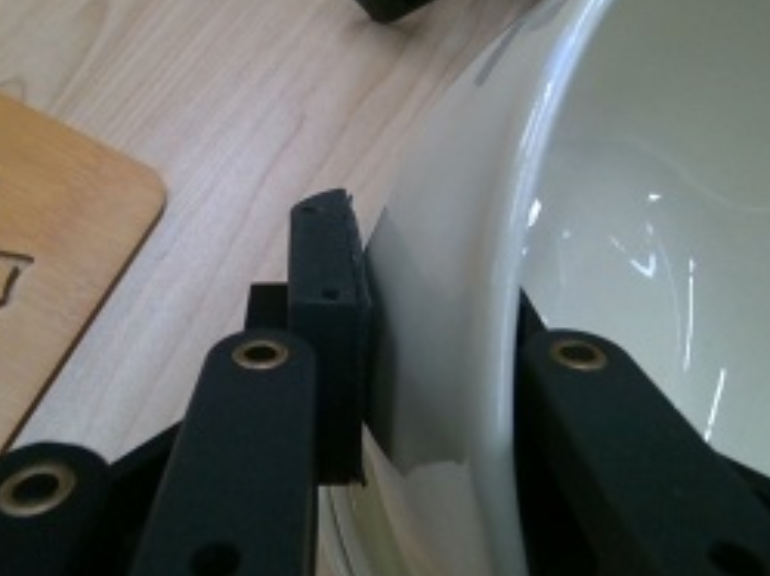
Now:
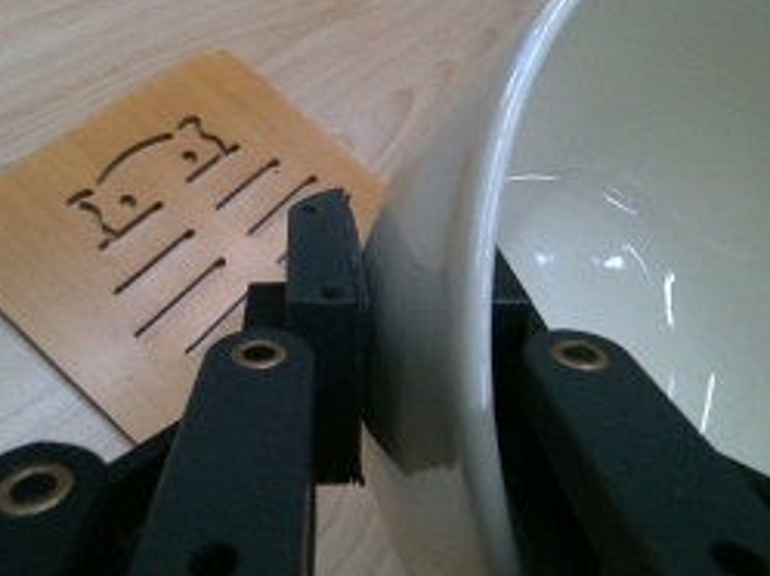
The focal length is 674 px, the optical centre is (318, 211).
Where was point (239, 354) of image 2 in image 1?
on the gripper
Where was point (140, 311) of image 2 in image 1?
out of view
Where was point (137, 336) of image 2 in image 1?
out of view
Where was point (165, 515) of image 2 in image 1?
on the gripper
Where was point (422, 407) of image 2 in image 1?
on the gripper
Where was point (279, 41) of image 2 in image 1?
out of view
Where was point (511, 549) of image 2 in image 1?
on the gripper
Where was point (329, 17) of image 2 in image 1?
out of view
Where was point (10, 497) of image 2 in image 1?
on the gripper
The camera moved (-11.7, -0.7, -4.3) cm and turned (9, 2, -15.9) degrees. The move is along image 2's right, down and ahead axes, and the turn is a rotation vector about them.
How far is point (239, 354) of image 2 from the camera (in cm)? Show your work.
In image 1: it moves with the camera, so can't triangulate
Depth by eye ≈ 7.5 cm
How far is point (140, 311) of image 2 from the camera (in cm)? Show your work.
In image 1: out of view, so can't triangulate
Depth by eye ≈ 21.4 cm
